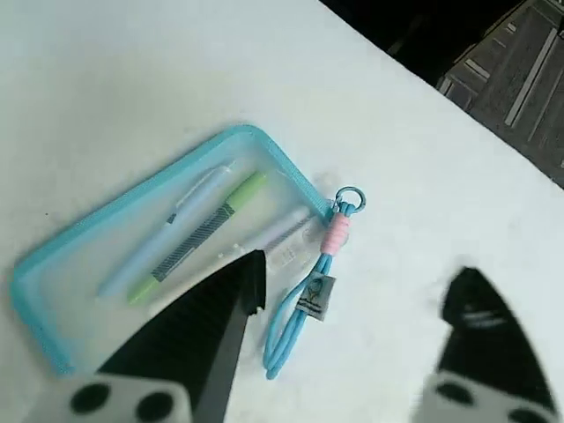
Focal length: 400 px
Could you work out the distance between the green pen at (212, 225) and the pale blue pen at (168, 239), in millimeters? about 35 mm
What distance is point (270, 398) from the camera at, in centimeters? about 29.5 cm
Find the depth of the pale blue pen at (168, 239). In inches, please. about 12.0 in
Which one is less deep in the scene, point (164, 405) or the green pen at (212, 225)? point (164, 405)
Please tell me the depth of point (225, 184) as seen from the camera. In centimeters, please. about 32.3 cm
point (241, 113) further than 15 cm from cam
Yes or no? yes
